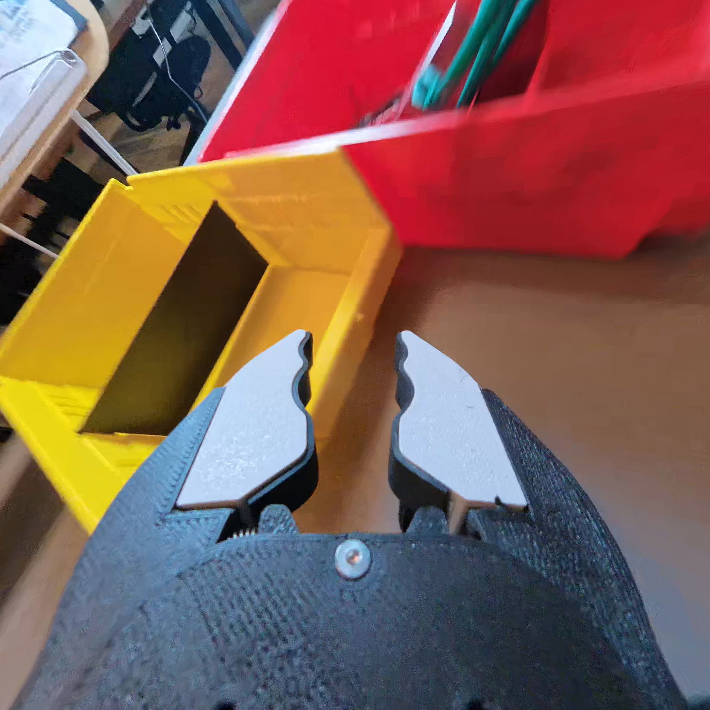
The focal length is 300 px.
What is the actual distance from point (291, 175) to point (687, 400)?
0.238 meters

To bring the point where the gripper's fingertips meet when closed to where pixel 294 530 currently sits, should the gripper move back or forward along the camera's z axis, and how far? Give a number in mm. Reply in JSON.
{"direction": "back", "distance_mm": 88}

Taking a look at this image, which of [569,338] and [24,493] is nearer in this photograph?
[569,338]

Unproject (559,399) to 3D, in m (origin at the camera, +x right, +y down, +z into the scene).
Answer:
(0.112, 0.024, 0.163)

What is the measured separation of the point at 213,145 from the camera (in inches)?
8.85

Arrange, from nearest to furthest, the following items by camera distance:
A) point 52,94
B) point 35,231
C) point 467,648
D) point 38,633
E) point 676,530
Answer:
point 467,648, point 676,530, point 38,633, point 52,94, point 35,231

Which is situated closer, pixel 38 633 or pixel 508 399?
pixel 508 399

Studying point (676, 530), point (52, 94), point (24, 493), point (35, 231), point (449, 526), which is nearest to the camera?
point (449, 526)

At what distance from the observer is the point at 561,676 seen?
3.9 centimetres

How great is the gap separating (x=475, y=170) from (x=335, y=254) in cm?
12.1

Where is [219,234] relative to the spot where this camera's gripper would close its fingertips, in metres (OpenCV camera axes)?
(-0.113, -0.091, 0.103)

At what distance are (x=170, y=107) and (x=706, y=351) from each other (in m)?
2.548

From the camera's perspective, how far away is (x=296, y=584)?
0.047 m

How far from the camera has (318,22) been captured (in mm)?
261

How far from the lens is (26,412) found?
21.1cm

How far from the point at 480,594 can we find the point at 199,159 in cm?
28.9

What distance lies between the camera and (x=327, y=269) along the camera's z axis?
26.4 centimetres

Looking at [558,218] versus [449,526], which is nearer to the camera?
[449,526]

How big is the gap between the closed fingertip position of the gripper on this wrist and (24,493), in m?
0.465

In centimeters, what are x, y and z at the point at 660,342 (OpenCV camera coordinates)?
(15.7, -0.6, 15.3)

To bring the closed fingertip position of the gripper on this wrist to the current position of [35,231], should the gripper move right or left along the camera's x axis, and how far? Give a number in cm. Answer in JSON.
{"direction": "left", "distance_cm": 123.9}

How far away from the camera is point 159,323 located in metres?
0.228

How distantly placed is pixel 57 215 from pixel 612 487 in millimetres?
1769

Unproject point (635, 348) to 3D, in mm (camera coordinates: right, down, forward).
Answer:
(147, -3, 157)

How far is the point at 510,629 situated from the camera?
43 millimetres

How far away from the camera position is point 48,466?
0.164 meters

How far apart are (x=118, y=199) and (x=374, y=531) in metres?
0.375
